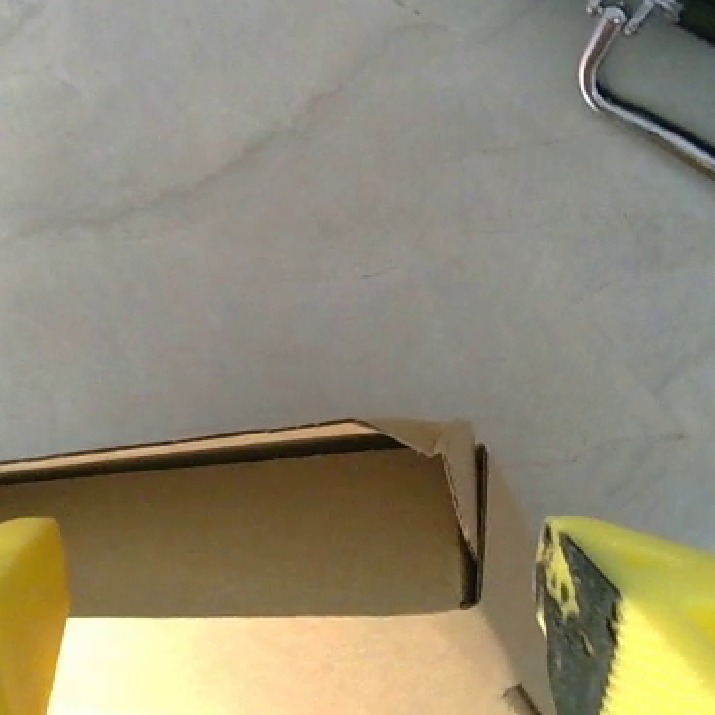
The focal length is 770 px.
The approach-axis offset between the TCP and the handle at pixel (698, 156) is 18.3 centimeters.
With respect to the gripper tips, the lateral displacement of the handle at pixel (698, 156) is 13.8 centimeters to the right.
